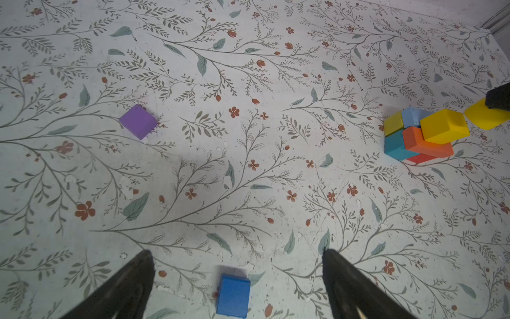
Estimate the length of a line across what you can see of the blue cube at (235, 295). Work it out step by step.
Physical span: about 3.0 cm
Edge pixels: (218, 293), (249, 298)
Span in the image = sqrt((249 - 218)^2 + (298 - 293)^2) = 31 px
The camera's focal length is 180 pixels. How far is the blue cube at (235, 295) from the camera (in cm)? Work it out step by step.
Distance = focal length * physical span / span in the image = 180 * 3.0 / 31 = 17.4 cm
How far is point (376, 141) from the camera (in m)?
0.292
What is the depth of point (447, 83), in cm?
37.5
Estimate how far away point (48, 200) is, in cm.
18.8
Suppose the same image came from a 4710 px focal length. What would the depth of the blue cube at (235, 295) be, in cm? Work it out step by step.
Distance = focal length * physical span / span in the image = 4710 * 3.0 / 31 = 455.8 cm
